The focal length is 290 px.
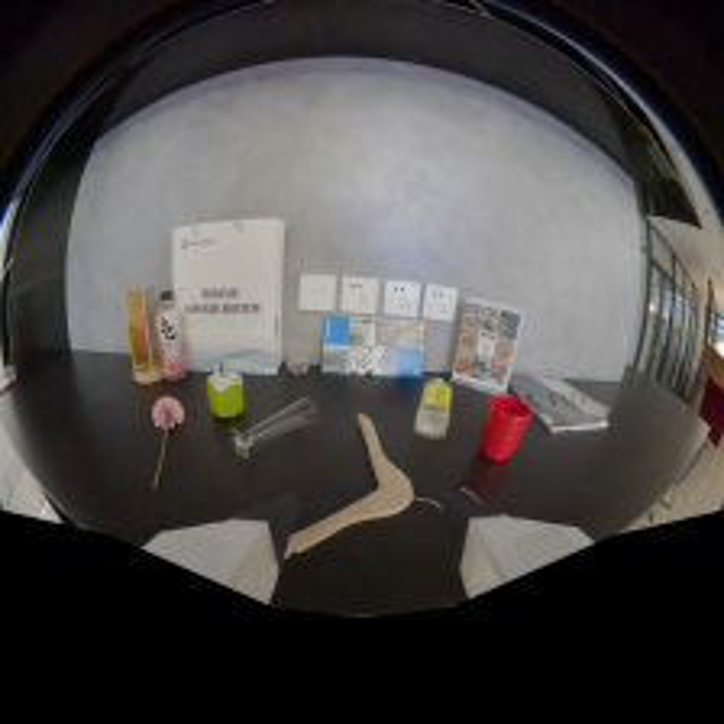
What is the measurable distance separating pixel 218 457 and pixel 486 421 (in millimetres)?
408

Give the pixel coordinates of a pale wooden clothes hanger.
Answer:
(389,492)

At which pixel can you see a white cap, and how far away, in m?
(227,376), 0.434 m

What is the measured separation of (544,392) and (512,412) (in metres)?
0.32

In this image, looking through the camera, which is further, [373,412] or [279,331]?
[279,331]

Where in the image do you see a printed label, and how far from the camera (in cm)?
(166,337), 50.6 cm

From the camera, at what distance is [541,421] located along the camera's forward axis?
0.51 m

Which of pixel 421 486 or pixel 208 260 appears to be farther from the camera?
pixel 208 260

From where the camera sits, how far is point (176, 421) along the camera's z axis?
406 millimetres

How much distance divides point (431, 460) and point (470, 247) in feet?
1.71

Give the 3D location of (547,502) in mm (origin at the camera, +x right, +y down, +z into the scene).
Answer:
(263, 197, 298)

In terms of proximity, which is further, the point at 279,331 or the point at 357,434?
the point at 279,331

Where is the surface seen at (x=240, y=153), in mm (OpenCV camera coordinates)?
(-309, -538, 514)

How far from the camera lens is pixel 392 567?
0.748 feet

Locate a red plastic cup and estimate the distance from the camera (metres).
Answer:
(505, 428), 0.373 metres

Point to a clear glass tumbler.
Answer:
(276, 428)

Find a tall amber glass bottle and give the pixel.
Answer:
(143, 334)

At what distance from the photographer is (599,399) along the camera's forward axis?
629 mm

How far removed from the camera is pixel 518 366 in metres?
0.74

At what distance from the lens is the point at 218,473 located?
1.070 feet

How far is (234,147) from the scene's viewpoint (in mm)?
504

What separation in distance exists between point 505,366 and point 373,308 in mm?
352

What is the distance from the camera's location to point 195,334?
57.5cm
